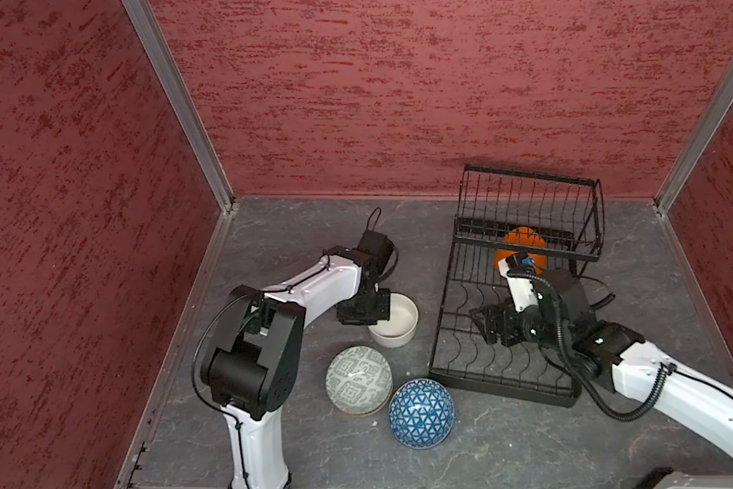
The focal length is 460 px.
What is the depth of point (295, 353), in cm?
54.1
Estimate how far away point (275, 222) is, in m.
1.20
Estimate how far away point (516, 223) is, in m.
1.14
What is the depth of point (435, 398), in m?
0.84
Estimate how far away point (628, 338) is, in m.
0.61
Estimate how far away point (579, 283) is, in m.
0.63
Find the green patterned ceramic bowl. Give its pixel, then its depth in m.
(360, 380), 0.870 m
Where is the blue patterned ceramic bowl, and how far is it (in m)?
(421, 412), 0.845 m
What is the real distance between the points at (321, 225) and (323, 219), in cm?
1.7
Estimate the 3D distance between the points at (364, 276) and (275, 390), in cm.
25.1
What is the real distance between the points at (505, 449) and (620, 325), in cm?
35.7
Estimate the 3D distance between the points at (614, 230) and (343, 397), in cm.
78.7
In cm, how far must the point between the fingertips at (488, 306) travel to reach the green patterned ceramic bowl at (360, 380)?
28.0
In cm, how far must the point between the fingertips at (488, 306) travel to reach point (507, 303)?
8.5
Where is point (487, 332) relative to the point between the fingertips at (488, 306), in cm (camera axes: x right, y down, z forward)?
-1.4, 2.9, -9.2
